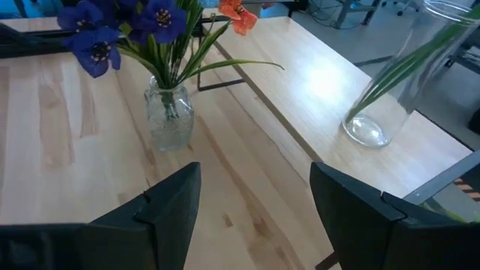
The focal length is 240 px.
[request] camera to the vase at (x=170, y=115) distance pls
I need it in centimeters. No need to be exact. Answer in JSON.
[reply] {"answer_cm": 34}
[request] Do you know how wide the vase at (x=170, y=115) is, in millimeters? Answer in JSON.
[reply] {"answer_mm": 65}
